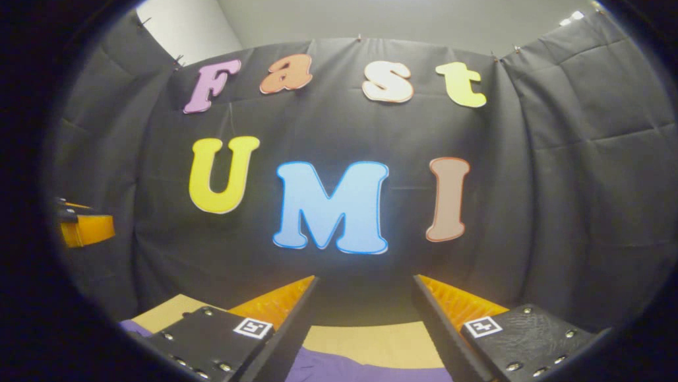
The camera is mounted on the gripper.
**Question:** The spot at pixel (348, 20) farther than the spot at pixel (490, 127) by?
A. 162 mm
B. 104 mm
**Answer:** A.

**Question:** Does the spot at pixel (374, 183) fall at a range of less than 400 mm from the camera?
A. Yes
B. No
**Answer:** B.

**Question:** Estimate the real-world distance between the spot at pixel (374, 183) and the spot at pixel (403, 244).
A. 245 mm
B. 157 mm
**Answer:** A.

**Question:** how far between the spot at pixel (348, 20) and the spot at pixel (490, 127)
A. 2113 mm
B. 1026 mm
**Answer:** B.

